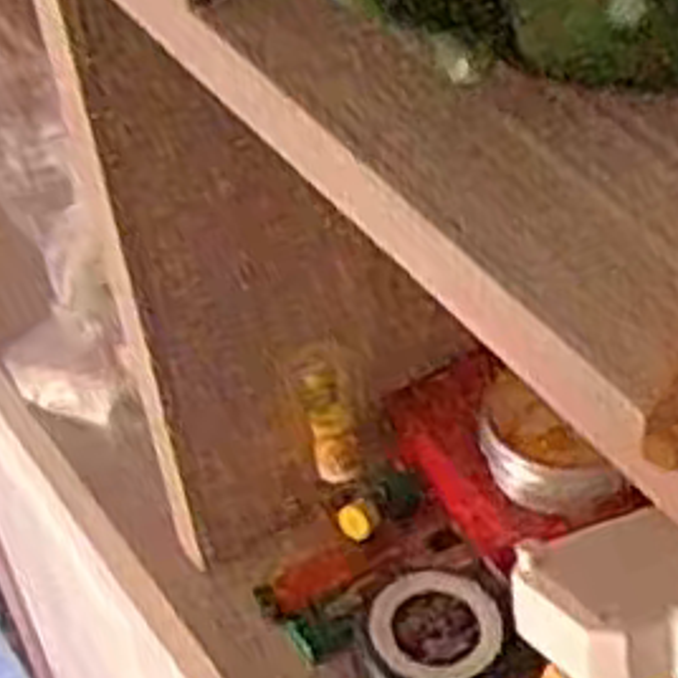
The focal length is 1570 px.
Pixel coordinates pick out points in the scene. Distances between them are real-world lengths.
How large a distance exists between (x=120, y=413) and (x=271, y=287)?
6.64 inches

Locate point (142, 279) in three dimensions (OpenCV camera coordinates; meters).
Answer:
(-0.075, -0.022, 0.610)

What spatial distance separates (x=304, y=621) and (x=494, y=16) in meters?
0.367

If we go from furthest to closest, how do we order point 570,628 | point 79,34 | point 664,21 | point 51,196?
point 51,196
point 570,628
point 79,34
point 664,21

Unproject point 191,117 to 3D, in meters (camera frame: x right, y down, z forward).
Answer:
(-0.050, -0.074, 0.539)

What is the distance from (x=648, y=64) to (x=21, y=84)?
47.7cm

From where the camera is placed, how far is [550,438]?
0.606 m

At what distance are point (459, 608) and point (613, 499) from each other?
74 mm

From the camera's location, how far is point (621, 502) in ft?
2.004

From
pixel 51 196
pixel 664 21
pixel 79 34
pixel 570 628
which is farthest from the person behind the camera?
pixel 51 196

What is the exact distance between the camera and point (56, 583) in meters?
1.159

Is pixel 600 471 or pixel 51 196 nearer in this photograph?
pixel 600 471

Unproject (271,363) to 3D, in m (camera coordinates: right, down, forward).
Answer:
(-0.027, 0.010, 0.627)

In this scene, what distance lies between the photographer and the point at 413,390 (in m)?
0.626

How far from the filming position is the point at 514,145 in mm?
346

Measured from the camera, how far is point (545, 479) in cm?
61.6

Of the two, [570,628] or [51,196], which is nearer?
[570,628]

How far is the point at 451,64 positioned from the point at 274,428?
330 millimetres

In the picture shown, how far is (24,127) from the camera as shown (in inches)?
28.57

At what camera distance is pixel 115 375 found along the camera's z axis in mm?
725

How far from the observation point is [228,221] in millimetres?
580

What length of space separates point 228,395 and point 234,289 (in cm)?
5.6

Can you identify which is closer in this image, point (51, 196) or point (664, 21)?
point (664, 21)
